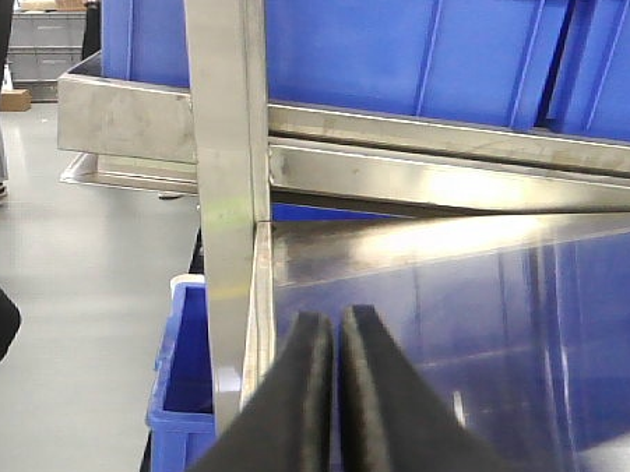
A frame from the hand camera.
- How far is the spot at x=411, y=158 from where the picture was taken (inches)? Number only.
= 24.9
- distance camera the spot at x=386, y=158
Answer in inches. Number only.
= 24.5
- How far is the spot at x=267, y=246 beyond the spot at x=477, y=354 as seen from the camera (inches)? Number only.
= 5.5
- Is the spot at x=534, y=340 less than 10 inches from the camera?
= Nope
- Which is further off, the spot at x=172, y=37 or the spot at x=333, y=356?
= spot at x=172, y=37
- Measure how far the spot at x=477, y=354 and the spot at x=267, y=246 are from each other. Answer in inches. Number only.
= 8.2
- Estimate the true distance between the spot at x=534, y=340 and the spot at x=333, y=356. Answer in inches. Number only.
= 14.6
